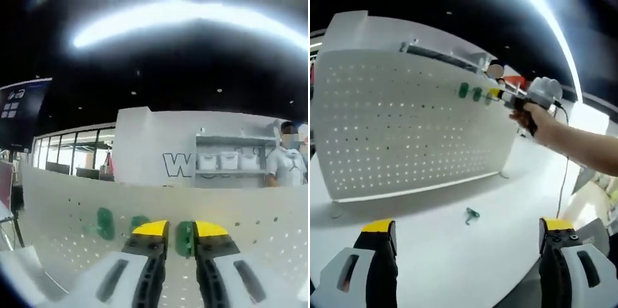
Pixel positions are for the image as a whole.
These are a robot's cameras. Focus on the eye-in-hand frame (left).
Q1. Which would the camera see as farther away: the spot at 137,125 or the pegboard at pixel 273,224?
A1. the spot at 137,125

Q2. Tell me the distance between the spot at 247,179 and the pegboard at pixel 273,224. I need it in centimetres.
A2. 236.7 cm

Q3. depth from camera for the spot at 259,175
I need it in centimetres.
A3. 177.2 cm

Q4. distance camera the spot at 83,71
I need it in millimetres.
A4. 1915 mm

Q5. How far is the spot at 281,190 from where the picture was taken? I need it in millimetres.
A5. 99 mm

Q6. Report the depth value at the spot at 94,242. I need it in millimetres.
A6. 152 mm

